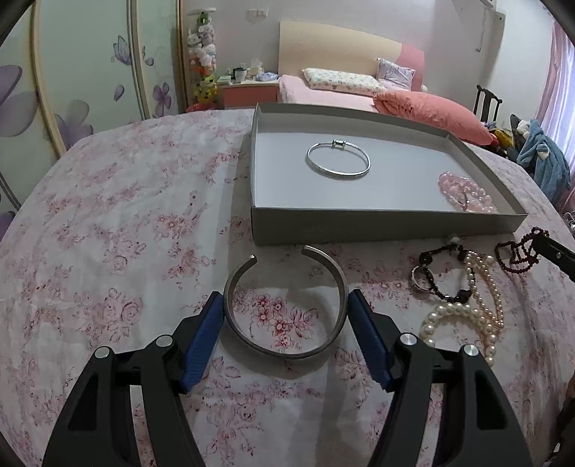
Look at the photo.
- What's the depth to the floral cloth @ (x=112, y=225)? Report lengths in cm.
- Around 16.3 centimetres.
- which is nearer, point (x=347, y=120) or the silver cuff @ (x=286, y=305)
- The silver cuff @ (x=286, y=305) is the nearer one.
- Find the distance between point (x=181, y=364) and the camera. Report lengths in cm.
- It's about 6.6 centimetres away.
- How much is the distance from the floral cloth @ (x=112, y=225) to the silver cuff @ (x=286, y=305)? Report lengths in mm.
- Around 167 millimetres, point to point.
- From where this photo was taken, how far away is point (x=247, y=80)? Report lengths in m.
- About 1.600 metres.
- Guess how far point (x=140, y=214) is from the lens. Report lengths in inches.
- That's 6.8 inches.
